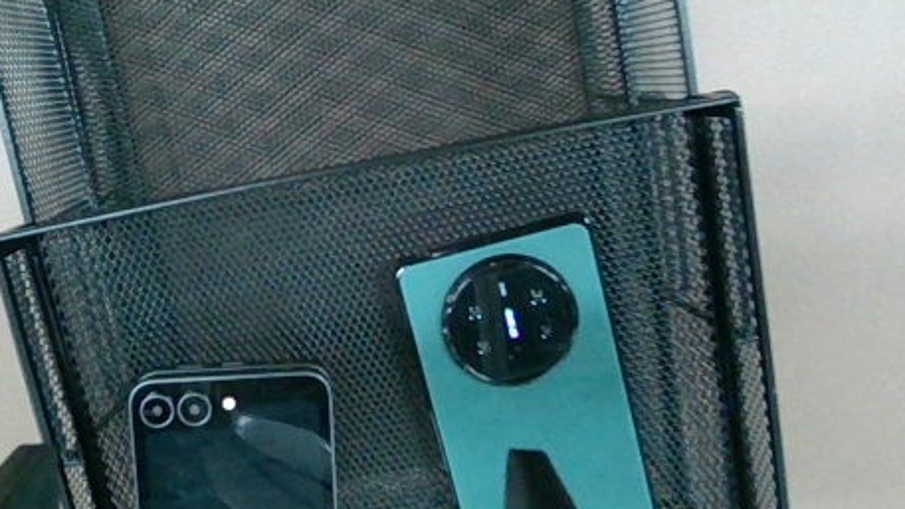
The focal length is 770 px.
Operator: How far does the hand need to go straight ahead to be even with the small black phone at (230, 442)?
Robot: Roughly 10.4 centimeters.
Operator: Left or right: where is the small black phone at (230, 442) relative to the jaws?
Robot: Left.
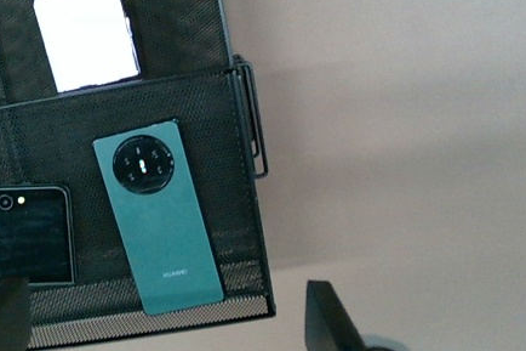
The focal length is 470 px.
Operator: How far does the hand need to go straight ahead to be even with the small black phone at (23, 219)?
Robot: Roughly 20.6 centimeters.
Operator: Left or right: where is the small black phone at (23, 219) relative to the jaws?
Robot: Left.
